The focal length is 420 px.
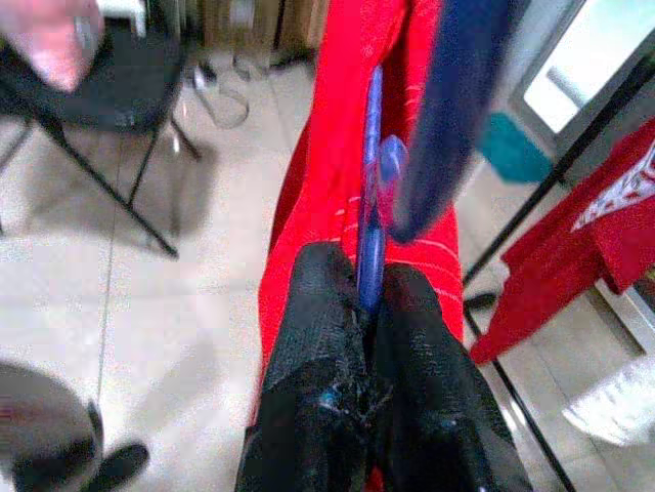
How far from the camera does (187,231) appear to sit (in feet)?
3.581

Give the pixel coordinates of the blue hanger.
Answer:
(370, 204)

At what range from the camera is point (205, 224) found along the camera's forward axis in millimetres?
1113

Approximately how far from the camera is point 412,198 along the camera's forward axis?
6.5cm

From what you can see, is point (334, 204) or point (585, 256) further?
point (585, 256)

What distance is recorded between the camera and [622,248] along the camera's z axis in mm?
548

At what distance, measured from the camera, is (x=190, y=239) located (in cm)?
107.4

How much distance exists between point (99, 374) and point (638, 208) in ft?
3.133

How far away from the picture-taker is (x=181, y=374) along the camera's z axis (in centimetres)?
84.7

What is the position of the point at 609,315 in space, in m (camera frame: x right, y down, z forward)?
(0.814, 0.206, 1.171)

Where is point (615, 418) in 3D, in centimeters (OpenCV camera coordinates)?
(33.5, 20.2, 47.2)

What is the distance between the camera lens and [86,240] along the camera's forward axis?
1.029m

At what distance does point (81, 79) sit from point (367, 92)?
88.0 cm

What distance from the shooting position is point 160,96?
2.771 ft

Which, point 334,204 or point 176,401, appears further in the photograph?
point 176,401

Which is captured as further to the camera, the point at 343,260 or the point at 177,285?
the point at 177,285

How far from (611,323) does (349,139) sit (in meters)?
1.329

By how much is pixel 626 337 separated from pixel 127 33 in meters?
1.508
